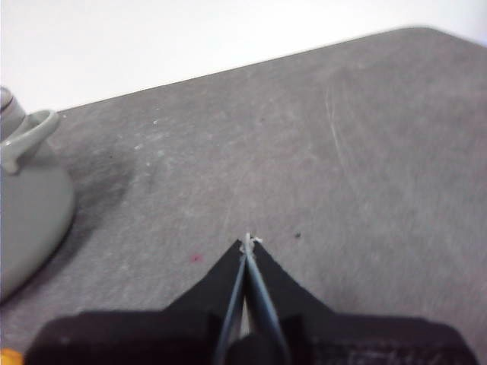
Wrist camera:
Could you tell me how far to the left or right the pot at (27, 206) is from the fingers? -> About 19.1cm to the left, I think.
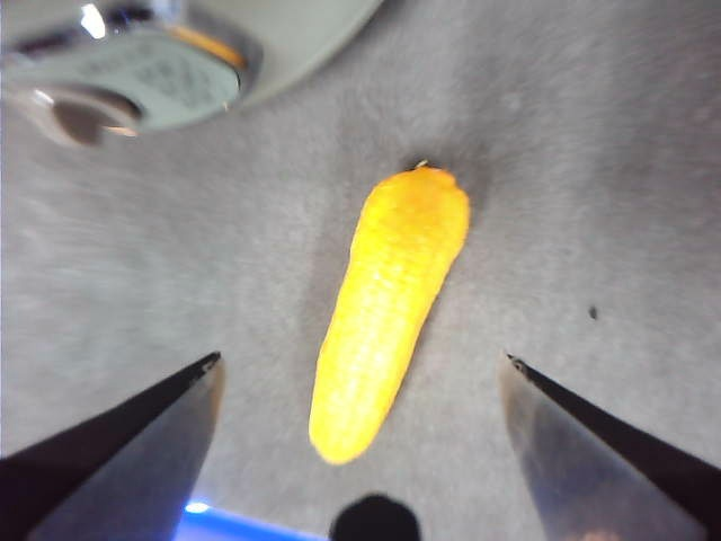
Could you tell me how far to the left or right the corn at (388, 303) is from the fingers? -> About 0.7cm to the right, I think.
